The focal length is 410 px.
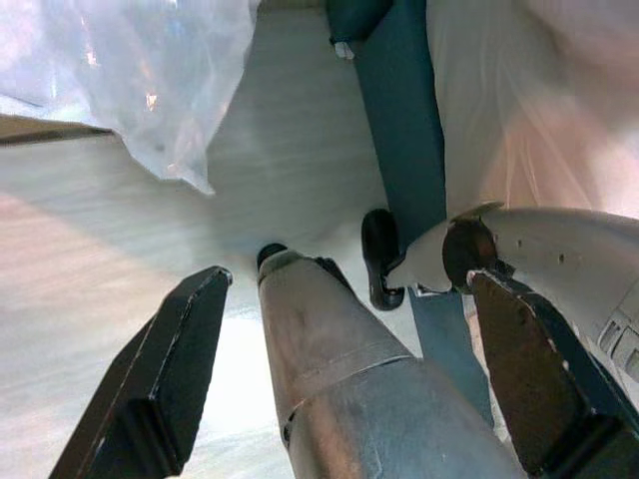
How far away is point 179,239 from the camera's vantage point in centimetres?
66.1

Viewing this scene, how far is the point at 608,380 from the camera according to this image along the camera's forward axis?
0.233ft

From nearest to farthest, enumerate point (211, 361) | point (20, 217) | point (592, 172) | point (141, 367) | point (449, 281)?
1. point (141, 367)
2. point (211, 361)
3. point (592, 172)
4. point (449, 281)
5. point (20, 217)

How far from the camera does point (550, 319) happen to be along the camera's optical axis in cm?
8.1

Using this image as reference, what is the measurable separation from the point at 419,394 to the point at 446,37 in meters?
0.509

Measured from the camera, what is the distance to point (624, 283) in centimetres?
24.3

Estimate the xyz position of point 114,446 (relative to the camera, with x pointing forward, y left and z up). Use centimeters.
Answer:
(6.3, 3.3, -3.3)

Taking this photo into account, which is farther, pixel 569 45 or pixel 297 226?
pixel 297 226

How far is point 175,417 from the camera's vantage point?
0.075 m

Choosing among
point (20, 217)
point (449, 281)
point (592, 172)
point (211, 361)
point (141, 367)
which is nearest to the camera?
point (141, 367)

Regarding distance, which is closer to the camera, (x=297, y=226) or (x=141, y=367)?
(x=141, y=367)

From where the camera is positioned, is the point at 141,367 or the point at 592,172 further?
the point at 592,172

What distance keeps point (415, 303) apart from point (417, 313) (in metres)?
0.019

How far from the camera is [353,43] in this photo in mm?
736

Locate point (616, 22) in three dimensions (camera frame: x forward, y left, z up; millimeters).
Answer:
(331, -240, 177)

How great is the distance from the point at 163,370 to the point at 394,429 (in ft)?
0.325

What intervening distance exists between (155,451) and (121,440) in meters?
0.010

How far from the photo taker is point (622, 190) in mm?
323

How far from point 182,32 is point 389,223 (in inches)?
22.24

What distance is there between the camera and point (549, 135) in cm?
38.9

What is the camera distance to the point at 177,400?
7.5 centimetres

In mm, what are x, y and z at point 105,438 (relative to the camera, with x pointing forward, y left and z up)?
(61, 34, -31)

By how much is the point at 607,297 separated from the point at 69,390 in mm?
706
